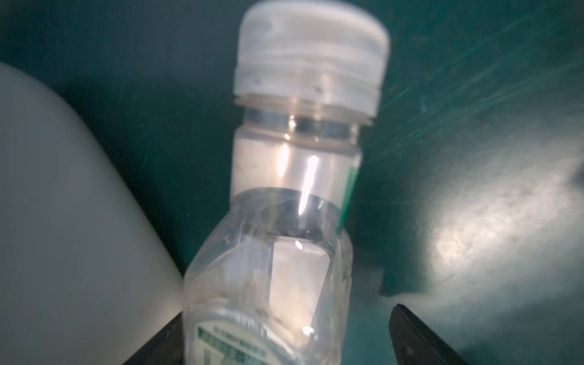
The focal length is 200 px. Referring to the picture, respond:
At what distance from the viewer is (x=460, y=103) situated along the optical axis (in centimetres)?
7.0

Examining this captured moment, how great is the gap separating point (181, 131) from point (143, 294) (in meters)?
0.086

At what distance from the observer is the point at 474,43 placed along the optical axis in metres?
0.064

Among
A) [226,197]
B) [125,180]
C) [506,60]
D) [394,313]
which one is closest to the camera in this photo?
[506,60]

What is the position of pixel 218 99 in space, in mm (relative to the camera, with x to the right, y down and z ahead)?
(-33, -45, 98)

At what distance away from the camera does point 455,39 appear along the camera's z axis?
2.56 inches

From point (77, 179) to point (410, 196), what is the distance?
162 mm

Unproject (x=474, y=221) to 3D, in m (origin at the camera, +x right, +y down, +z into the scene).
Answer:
(0.073, 0.007, 0.080)

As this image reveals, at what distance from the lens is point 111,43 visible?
0.106 m

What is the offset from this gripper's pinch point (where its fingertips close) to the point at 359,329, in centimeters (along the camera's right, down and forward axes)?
(4.2, 1.7, 2.2)

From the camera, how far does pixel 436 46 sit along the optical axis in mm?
67

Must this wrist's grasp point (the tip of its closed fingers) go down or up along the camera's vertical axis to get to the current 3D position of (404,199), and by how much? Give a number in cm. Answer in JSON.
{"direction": "up", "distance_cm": 5.1}

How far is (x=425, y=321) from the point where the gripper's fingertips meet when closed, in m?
0.070

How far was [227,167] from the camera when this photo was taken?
0.109 metres

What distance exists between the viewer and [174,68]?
0.099 metres

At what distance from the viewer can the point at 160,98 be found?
0.353 ft

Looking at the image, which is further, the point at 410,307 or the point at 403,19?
the point at 410,307

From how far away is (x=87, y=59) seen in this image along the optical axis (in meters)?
0.114

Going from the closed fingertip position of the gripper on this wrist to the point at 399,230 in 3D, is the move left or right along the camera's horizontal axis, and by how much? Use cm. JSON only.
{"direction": "right", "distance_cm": 5.0}

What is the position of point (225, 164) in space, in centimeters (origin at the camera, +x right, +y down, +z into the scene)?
(-3.3, -1.8, 10.8)

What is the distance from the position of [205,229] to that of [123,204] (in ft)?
0.162

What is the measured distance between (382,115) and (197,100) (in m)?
0.086

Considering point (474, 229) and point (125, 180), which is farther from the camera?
point (125, 180)

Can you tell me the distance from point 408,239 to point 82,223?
0.511ft

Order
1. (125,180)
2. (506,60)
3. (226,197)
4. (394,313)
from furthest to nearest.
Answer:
(125,180) > (226,197) > (394,313) > (506,60)

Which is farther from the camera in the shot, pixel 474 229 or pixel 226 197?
pixel 226 197

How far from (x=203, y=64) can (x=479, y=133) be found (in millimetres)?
114
